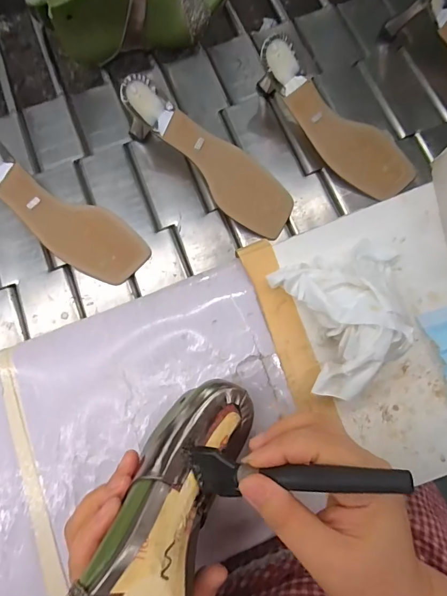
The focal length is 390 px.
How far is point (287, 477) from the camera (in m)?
0.22
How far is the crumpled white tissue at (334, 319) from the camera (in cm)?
35.1
